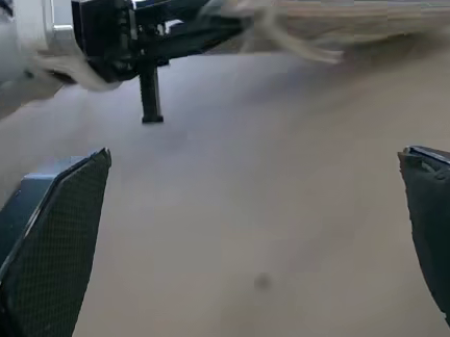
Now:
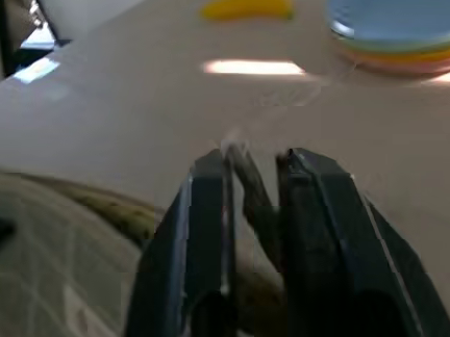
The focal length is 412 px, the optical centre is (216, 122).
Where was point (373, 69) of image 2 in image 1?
out of view
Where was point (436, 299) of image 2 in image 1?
on the gripper
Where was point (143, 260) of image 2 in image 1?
on the gripper
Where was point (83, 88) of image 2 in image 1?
out of view
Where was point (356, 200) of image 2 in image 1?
on the gripper
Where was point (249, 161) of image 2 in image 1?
on the gripper
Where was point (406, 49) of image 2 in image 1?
out of view
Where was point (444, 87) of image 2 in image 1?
out of view
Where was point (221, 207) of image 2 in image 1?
on the gripper
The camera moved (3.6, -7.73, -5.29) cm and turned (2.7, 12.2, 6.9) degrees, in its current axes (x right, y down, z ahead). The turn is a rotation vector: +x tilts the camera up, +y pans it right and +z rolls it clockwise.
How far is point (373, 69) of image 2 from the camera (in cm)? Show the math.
Match in image 1: out of view, so can't triangulate
Estimated depth ≈ 45.7 cm
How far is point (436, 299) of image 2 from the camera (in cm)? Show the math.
Match in image 1: it moves with the camera, so can't triangulate
Estimated depth ≈ 6.0 cm
